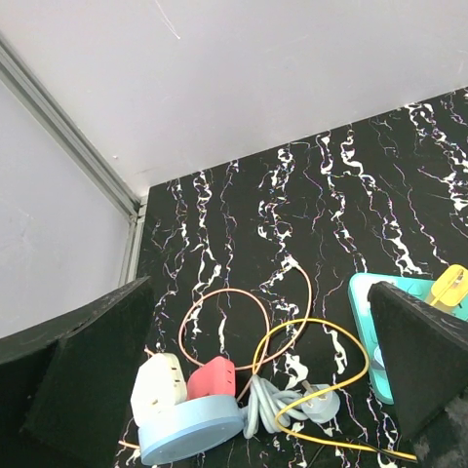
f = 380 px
The sideways correction needed to align the end effector with the yellow plug at (448, 292) is 17.1 centimetres right.
Horizontally, the white adapter at (160, 389) is offset from the gripper to the left.
In the gripper's forward direction, the gap from the tips to the white adapter at (160, 389) measures 4.1 centimetres.
